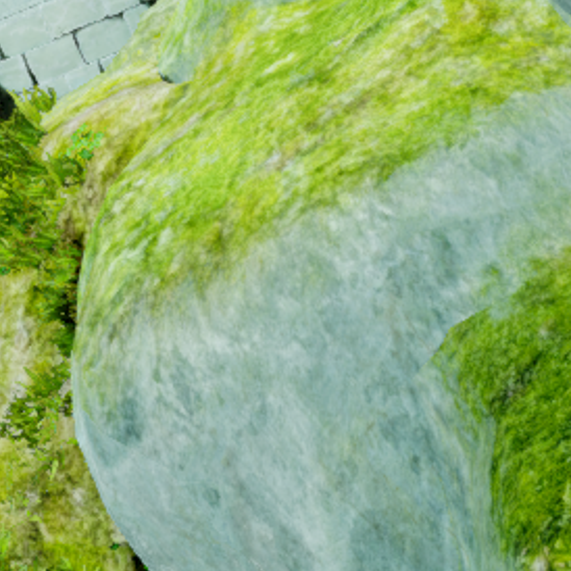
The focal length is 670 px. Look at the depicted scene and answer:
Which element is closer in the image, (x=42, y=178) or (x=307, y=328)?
(x=307, y=328)

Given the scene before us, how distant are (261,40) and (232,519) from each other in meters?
3.77

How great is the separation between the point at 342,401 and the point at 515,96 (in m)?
1.63

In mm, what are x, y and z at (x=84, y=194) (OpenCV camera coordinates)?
(-1672, -785, 5871)

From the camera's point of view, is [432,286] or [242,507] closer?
[432,286]

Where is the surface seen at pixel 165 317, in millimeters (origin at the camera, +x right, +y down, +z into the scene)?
(-580, 154, 3438)

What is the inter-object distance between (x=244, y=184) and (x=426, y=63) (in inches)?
45.7

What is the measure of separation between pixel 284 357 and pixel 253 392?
0.23 meters

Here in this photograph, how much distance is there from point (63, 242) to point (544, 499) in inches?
187

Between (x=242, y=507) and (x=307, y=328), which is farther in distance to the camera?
(x=242, y=507)

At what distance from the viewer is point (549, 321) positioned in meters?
2.59

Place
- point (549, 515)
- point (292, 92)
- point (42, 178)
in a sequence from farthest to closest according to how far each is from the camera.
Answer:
point (42, 178) > point (292, 92) > point (549, 515)

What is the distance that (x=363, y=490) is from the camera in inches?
120

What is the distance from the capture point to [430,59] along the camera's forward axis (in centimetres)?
344

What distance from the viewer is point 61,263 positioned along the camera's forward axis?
5.58 metres

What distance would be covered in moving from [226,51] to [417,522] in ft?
14.1

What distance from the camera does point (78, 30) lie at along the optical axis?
8.65 m

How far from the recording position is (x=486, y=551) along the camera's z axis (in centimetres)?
239

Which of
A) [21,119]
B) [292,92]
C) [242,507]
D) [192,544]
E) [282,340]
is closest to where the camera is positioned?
[282,340]

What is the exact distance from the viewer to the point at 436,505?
3.08 meters

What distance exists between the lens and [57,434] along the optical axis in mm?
5271

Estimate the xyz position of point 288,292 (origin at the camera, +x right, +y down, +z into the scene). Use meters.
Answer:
(0.03, 0.03, 3.07)

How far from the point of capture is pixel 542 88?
298 cm
